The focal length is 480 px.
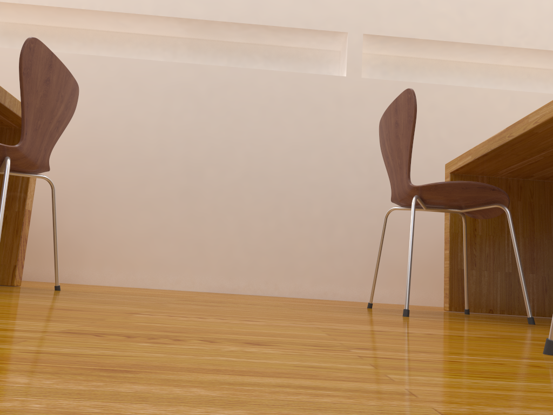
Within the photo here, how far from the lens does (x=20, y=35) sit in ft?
9.14

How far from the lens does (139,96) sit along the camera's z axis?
2.54m

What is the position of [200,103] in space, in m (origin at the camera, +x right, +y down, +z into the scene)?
(-0.41, -0.56, 2.56)

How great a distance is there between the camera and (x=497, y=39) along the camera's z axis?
8.89ft

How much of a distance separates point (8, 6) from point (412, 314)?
2631 mm

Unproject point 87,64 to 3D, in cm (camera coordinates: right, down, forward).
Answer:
(-101, -76, 255)

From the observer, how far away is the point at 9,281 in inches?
64.2

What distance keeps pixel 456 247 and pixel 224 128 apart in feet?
4.30

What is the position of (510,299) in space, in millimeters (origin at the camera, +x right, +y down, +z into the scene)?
(927, 365, 1901)

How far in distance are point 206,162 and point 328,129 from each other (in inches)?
26.6

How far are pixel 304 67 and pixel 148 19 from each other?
924mm

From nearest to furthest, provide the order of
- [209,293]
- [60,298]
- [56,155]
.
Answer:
[60,298]
[209,293]
[56,155]

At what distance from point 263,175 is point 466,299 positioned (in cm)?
119

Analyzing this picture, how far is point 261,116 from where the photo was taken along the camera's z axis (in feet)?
8.41

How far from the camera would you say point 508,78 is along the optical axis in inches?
115

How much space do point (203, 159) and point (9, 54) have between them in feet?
3.85

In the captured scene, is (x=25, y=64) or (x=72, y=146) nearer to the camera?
(x=25, y=64)

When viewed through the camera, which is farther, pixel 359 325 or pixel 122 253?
pixel 122 253

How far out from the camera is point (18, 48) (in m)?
2.77

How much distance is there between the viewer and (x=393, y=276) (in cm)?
247

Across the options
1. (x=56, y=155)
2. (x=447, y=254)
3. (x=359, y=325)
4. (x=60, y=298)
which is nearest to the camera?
(x=359, y=325)

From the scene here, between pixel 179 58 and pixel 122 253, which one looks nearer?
pixel 122 253

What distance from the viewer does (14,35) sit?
2784 mm
